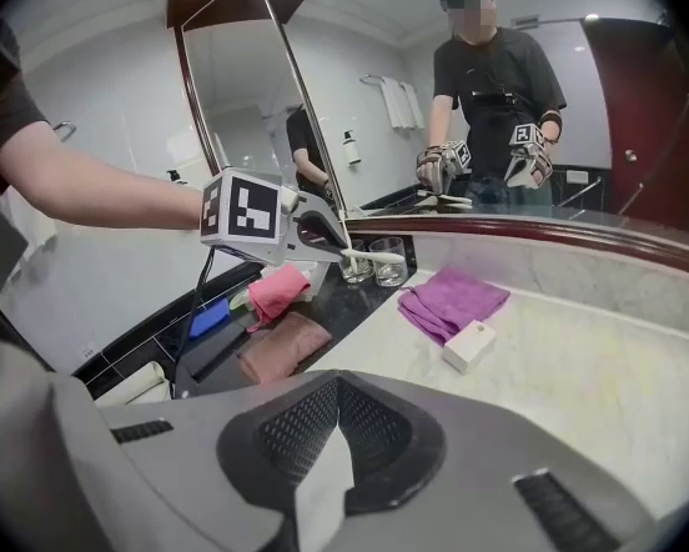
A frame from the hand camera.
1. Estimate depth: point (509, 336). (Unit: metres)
0.218 m.
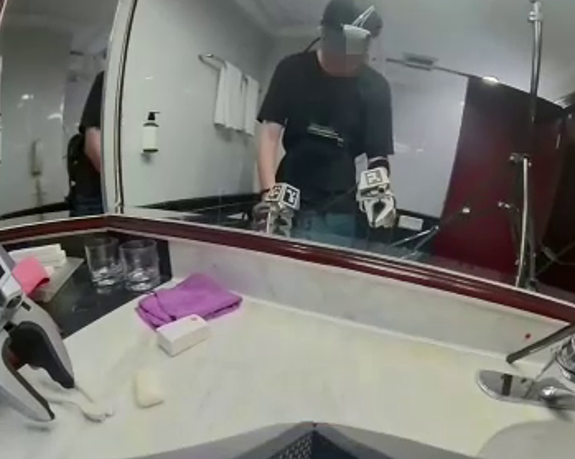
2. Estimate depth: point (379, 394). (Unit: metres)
0.251 m.
